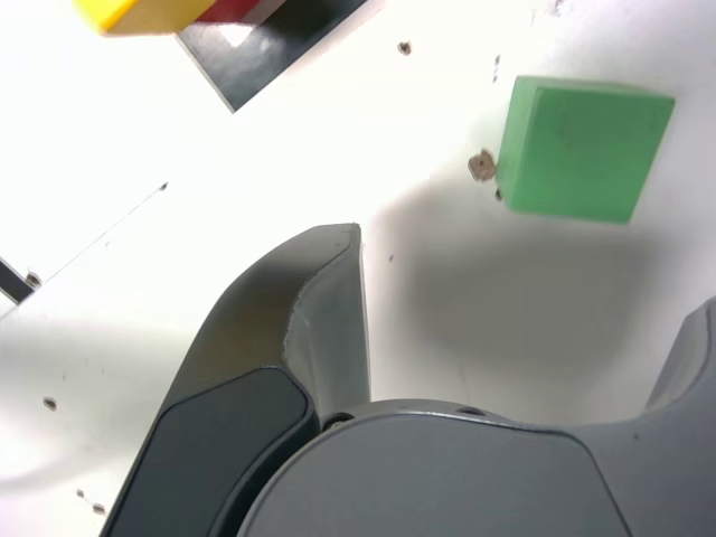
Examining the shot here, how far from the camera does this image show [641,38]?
0.503 feet

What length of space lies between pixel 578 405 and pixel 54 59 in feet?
0.99

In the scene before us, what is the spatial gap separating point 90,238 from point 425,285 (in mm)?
177

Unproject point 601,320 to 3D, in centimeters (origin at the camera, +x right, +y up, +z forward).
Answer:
(11.7, -2.4, 20.6)

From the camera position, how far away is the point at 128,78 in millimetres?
187

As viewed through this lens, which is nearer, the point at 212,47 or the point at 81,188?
the point at 212,47

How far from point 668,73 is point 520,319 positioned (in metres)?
0.12

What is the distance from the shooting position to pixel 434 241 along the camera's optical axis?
0.20 metres

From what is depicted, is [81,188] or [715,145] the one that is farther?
[81,188]

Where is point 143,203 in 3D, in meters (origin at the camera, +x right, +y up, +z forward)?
(-0.104, 0.033, 0.215)

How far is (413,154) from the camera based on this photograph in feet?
0.60

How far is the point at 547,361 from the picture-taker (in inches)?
8.71

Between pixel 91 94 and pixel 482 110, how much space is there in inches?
6.70

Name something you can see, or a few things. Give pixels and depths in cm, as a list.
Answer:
- green cube (582, 147): 14.0 cm

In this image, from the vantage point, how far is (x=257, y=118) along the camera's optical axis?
0.613ft

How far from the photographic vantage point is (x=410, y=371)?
238 millimetres

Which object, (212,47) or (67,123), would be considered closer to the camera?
(212,47)

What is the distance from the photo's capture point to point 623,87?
148mm
